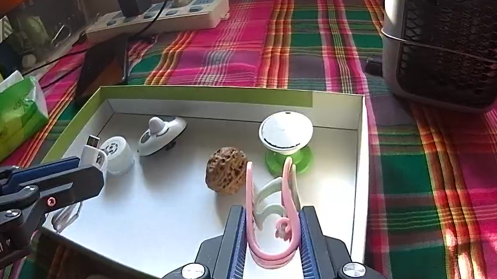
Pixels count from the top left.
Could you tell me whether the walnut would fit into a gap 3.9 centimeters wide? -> Yep.
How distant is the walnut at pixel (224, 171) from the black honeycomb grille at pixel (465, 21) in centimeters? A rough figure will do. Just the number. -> 20
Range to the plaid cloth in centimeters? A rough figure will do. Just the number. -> 16
